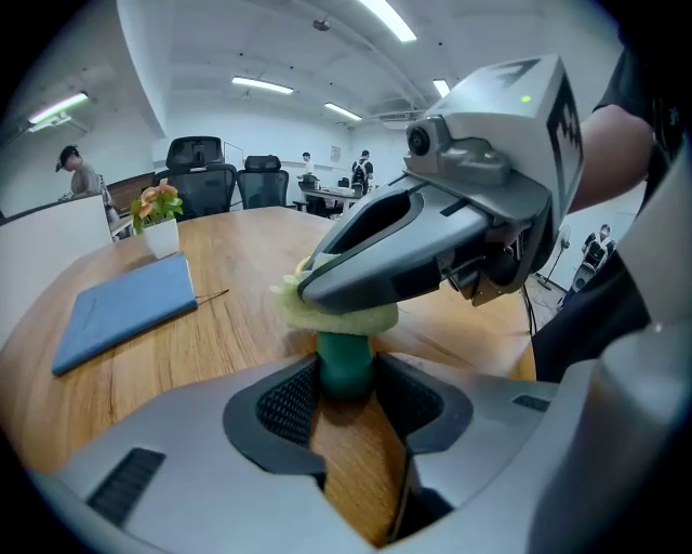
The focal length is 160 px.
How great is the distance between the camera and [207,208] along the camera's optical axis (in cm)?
81.1

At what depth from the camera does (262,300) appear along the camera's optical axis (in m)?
0.17

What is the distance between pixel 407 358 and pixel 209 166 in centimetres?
121.6

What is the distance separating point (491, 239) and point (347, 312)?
0.10 metres

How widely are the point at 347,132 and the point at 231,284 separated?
698.3cm

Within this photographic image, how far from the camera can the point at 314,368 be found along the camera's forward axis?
2.74 inches

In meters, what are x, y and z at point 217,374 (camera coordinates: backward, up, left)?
(-0.092, -0.073, 0.094)

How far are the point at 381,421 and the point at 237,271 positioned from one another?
0.24m

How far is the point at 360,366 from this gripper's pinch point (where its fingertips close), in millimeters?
37

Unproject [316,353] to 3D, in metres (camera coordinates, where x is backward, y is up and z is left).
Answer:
(-0.081, -0.041, 0.016)

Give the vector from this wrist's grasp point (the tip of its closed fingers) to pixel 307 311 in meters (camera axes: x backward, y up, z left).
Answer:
(-0.007, 0.028, 0.036)

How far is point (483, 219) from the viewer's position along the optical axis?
2.61 inches

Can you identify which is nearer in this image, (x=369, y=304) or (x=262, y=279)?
(x=369, y=304)

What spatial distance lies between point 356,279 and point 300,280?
4.3 centimetres

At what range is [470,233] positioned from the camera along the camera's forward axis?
2.76 inches

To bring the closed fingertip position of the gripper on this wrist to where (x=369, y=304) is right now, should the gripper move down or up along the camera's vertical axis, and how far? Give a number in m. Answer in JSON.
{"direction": "up", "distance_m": 0.035}

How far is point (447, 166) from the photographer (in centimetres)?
8.7

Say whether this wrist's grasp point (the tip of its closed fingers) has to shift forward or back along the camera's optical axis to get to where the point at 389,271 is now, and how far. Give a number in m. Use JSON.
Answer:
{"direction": "back", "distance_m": 0.022}

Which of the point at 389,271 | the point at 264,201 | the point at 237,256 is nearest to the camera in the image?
the point at 389,271

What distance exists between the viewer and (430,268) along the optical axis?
85 millimetres

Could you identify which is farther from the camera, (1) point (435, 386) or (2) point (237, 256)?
(2) point (237, 256)

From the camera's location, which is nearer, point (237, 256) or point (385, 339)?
point (385, 339)

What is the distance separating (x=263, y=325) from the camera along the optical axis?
0.14 m

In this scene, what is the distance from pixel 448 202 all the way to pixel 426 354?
12.3 centimetres

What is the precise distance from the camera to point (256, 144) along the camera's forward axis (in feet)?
10.64

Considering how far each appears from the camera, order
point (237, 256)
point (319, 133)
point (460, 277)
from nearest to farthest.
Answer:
point (460, 277) → point (237, 256) → point (319, 133)

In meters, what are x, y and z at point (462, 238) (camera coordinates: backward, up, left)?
(-0.072, 0.019, -0.059)
